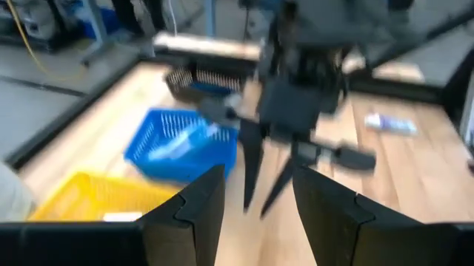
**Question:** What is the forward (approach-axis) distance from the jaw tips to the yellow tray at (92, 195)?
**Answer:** Estimated 177 mm.

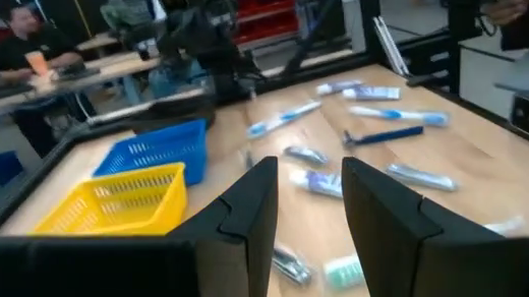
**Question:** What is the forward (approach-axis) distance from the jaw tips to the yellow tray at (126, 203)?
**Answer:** Estimated 271 mm.

